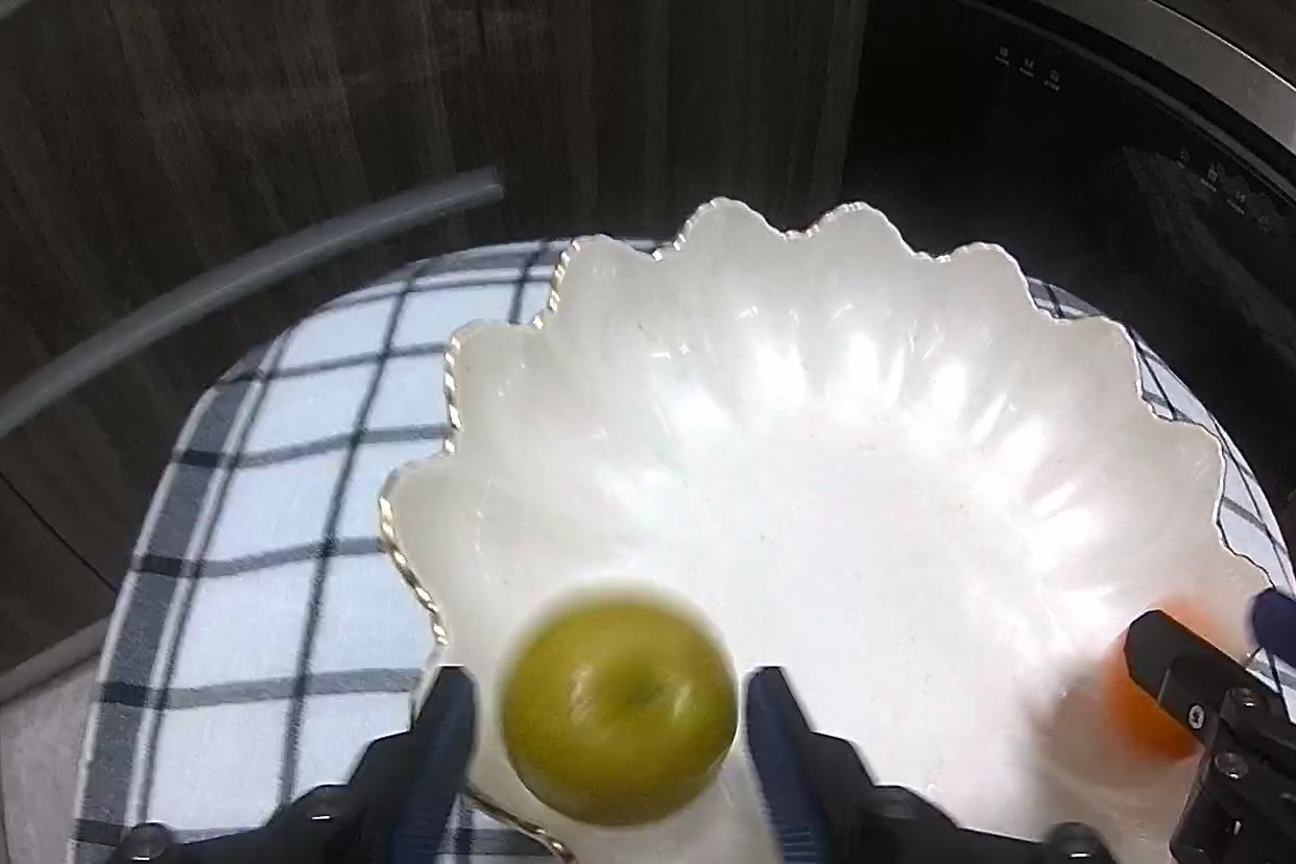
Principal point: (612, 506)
**Question:** In millimeters, what is the displacement from the camera's optical center to the green apple? Use the axes x forward, y right, z down.
**Answer:** 96, 2, 30

